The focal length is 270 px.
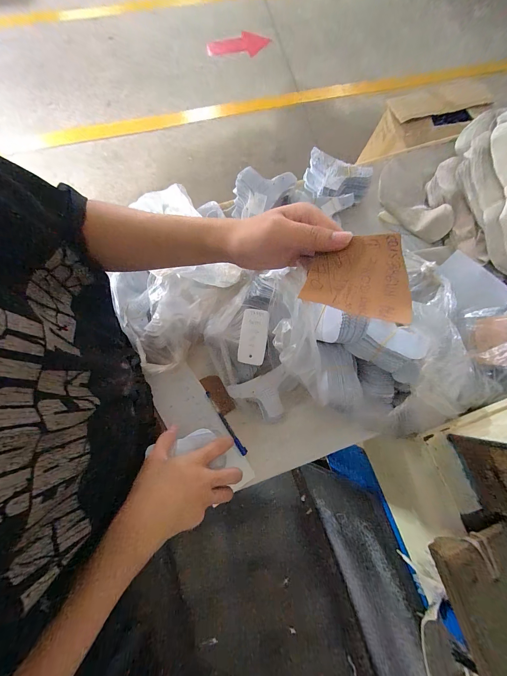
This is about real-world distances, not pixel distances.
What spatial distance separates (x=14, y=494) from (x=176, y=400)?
0.351 meters

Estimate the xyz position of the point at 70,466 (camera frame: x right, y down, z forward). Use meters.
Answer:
(-0.176, 0.124, 0.265)

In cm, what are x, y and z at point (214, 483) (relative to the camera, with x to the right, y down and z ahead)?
(-5.1, 18.9, 35.7)

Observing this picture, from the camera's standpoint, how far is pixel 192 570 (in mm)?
1064

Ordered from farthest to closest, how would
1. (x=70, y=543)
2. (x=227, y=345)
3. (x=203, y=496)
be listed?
(x=227, y=345)
(x=203, y=496)
(x=70, y=543)

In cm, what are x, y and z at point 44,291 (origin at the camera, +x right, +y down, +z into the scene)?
(-21.2, -4.7, 27.8)

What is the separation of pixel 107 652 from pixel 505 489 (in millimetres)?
1156

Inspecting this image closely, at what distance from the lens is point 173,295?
505 mm

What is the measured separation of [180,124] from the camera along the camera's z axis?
1.840 meters

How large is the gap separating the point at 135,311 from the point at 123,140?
1900 millimetres

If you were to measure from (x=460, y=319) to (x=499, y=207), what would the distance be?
23.1cm

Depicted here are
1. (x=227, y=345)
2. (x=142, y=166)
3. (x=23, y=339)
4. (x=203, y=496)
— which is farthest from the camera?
(x=142, y=166)

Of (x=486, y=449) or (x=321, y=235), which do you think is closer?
(x=321, y=235)

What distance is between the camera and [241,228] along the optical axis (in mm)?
263

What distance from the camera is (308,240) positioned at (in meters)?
0.236

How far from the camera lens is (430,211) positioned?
0.636 metres

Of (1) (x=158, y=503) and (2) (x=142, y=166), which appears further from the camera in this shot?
(2) (x=142, y=166)

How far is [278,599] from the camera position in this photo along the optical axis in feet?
3.757

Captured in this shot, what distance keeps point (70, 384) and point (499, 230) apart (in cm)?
76.0

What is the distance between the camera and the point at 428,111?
58.89 inches

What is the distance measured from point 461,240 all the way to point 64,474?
2.609 ft

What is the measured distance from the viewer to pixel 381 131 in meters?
1.466

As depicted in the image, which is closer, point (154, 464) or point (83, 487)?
point (83, 487)
